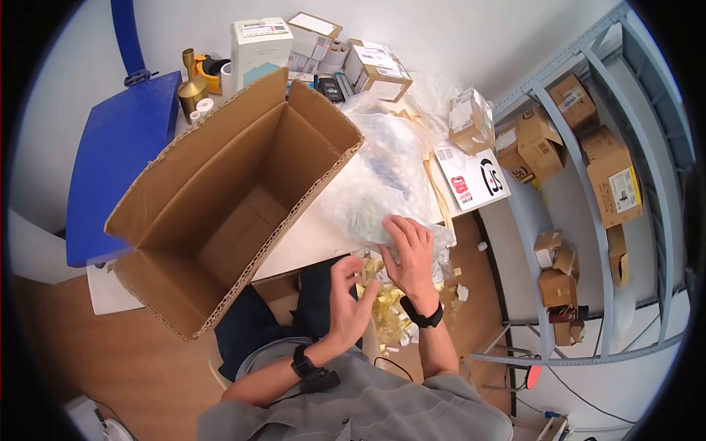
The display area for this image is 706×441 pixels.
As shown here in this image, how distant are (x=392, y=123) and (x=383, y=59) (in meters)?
0.25

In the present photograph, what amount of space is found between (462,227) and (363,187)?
1.44m

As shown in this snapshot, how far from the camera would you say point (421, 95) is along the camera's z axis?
2.243 ft

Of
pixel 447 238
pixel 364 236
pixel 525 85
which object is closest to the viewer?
pixel 364 236

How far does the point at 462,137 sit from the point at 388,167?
0.941 feet

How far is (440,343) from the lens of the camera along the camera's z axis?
39.7cm

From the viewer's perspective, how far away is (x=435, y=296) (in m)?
0.41

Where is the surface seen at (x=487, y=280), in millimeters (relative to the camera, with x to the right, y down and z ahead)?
(1016, 473, 1488)

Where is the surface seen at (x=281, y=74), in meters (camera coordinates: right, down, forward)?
(-0.064, -0.127, 0.160)

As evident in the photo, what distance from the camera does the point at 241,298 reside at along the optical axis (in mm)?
568

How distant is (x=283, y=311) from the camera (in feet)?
2.08

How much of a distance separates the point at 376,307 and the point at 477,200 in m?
0.79

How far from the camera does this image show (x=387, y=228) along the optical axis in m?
0.40

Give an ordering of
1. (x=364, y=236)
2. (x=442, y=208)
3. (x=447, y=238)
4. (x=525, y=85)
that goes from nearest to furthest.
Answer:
(x=364, y=236)
(x=447, y=238)
(x=442, y=208)
(x=525, y=85)

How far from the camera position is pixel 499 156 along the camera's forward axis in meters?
0.90

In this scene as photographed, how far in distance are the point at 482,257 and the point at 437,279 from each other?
659mm

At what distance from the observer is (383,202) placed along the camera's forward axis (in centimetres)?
43.6

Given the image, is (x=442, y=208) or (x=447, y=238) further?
(x=442, y=208)

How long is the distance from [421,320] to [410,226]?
0.640 feet

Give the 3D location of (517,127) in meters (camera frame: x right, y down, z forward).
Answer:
(0.772, -0.440, 0.807)

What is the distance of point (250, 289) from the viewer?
2.018 feet

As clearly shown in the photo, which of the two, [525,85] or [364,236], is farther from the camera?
[525,85]
